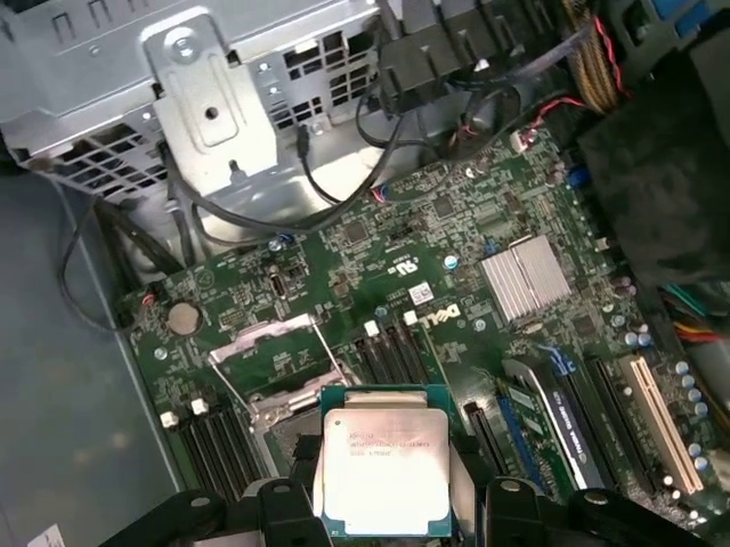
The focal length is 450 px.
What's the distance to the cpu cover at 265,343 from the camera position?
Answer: 289 millimetres.
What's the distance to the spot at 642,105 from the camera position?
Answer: 211 millimetres.
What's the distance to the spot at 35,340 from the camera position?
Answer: 215 millimetres.
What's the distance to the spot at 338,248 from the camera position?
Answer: 292 millimetres.
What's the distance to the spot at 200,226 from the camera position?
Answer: 303 millimetres.
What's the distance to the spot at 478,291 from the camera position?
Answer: 289 millimetres.
